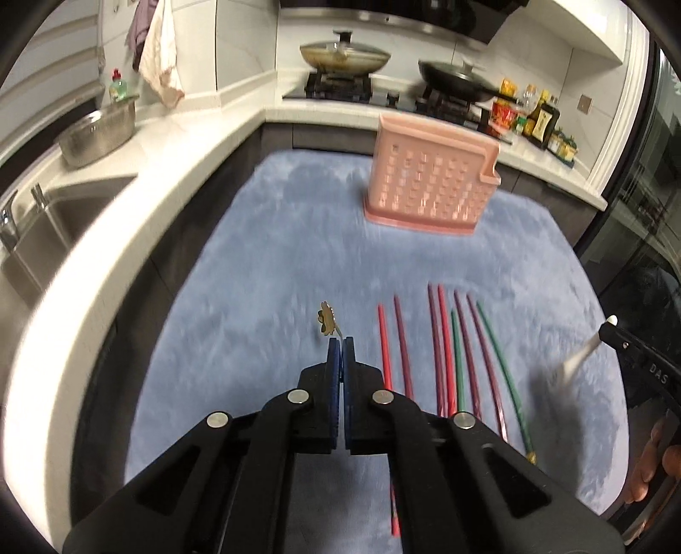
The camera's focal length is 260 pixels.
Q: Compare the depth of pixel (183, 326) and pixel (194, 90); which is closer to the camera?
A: pixel (183, 326)
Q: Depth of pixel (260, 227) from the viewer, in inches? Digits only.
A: 13.6
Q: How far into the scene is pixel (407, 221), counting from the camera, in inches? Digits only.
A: 14.5
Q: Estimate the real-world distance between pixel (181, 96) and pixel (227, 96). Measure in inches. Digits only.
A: 5.5
